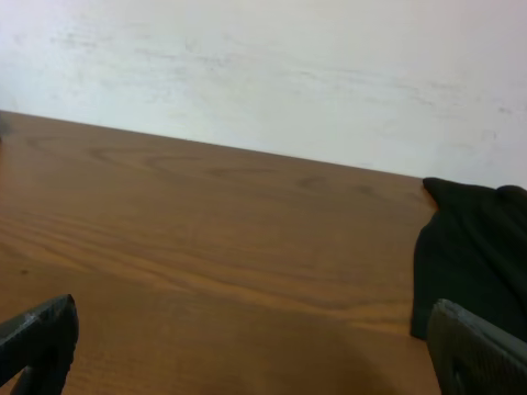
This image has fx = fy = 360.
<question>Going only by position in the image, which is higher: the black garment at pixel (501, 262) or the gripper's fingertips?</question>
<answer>the black garment at pixel (501, 262)</answer>
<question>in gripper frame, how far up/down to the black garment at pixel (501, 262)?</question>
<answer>down: 15.3 cm</answer>
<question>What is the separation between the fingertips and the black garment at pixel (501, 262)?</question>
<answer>39.4 cm</answer>
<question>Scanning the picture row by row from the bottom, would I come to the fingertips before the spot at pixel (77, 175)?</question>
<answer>yes</answer>
